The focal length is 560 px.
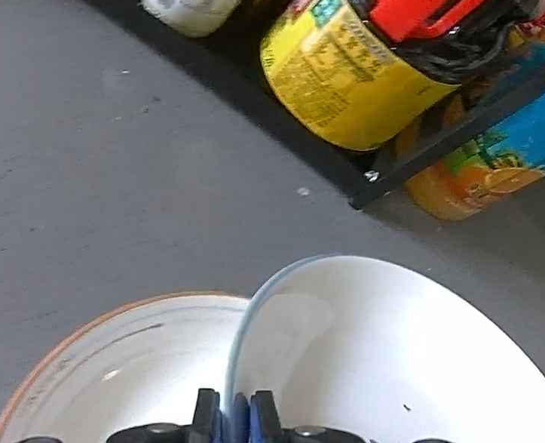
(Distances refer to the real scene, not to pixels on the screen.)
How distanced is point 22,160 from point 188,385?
13.1 cm

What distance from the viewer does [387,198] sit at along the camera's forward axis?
371 millimetres

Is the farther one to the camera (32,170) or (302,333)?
(32,170)

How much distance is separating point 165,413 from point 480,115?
0.205 meters

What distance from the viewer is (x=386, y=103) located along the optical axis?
0.287 m

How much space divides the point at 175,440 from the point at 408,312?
5.18 inches

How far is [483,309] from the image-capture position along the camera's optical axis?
0.385m

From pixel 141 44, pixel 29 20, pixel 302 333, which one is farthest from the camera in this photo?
pixel 141 44

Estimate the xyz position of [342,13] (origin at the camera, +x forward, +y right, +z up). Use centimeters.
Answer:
(26.3, 3.5, 10.3)

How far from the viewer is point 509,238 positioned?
17.21 inches

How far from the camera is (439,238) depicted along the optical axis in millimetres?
387

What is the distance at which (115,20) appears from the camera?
12.02 inches

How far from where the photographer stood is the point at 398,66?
0.263 meters

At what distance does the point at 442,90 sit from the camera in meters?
0.281

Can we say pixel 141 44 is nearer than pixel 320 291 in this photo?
No

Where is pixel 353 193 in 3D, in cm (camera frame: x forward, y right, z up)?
(34.5, 5.0, 1.8)

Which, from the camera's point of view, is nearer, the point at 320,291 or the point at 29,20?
the point at 320,291

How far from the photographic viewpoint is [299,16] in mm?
290

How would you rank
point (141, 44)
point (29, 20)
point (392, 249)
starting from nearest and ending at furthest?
point (29, 20) < point (141, 44) < point (392, 249)

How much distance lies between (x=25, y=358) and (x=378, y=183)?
0.215m

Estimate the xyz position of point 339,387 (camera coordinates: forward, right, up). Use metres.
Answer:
(0.203, 0.026, -0.062)

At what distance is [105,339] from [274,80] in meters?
0.176

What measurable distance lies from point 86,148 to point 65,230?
4.6 cm
